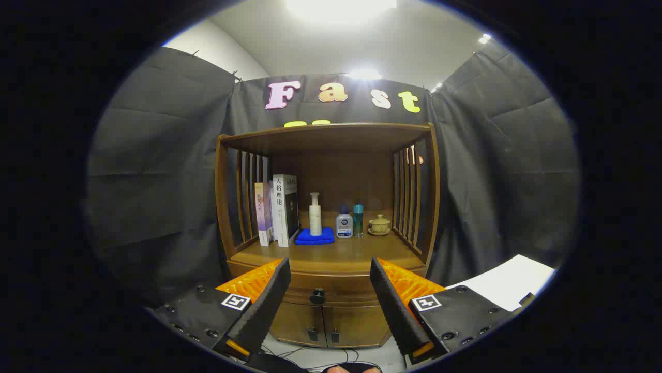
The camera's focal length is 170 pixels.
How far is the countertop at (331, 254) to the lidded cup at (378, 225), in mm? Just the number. 233
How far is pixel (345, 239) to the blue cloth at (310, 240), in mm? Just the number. 129
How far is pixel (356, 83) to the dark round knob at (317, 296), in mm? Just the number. 1447
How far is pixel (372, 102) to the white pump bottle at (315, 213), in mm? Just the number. 990
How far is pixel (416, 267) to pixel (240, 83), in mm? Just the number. 1735
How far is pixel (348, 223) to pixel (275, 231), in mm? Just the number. 264
